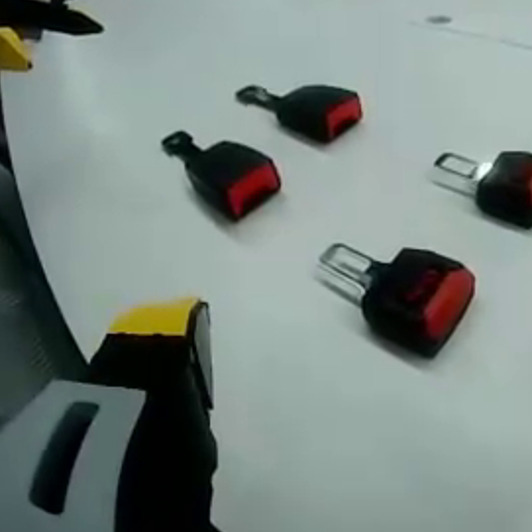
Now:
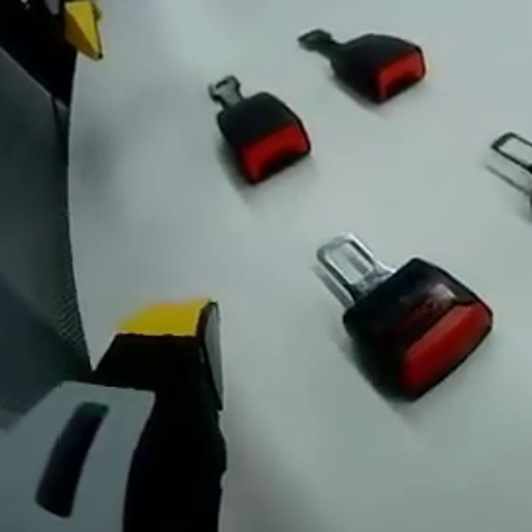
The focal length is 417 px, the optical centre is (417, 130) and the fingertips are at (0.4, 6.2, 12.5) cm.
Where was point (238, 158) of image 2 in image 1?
[221, 198]
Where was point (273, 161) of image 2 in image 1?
[251, 199]
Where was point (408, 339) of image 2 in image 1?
[421, 301]
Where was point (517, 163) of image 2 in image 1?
[458, 175]
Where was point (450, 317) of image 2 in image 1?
[447, 280]
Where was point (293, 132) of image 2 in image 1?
[266, 170]
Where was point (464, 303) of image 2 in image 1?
[456, 270]
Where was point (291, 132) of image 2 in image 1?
[265, 170]
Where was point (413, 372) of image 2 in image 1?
[432, 327]
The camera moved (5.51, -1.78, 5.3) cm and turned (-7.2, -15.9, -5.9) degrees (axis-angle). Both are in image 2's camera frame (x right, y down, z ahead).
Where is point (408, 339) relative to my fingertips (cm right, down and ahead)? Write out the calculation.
Match in image 1: (421, 301)
Lens distortion: significant, but it mostly cancels in the depth
Corrected for the turn = (421, 301) rotated by (7.2, 15.9, 5.9) degrees = (522, 253)
Shift in x = 522 - 408 = 114 px
Pixels from centre = 522 - 417 = 105 px
Depth = (focal length * move right - pixels from centre * move ahead) / shift = (417 * 5.51 - 105 * 5.3) / 114 = (2297.67 - 556.5) / 114 = 1741.17 / 114 = 15.3 cm
Right of the camera ≈ -0.3 cm
Down from the camera ≈ 8.4 cm
From the fingertips = (right, down, depth) - fingertips = (-0.3, 8.4, 15.3) - (0.4, 6.2, 12.5) = (-0.7, 2.2, 2.8) cm
Between the fingers? no
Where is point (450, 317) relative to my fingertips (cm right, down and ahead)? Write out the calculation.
Match in image 1: (447, 280)
Lens distortion: significant, but it mostly cancels in the depth
Corrected for the turn = (447, 280) rotated by (7.2, 15.9, 5.9) degrees = (552, 238)
Shift in x = 552 - 450 = 102 px
Pixels from centre = 552 - 417 = 135 px
Depth = (focal length * move right - pixels from centre * move ahead) / shift = (417 * 5.51 - 135 * 5.3) / 102 = (2297.67 - 715.5) / 102 = 1582.17 / 102 = 15.5 cm
Right of the camera ≈ 1.3 cm
Down from the camera ≈ 7.5 cm
From the fingertips = (right, down, depth) - fingertips = (1.3, 7.5, 15.5) - (0.4, 6.2, 12.5) = (0.9, 1.3, 3.0) cm
Between the fingers? no
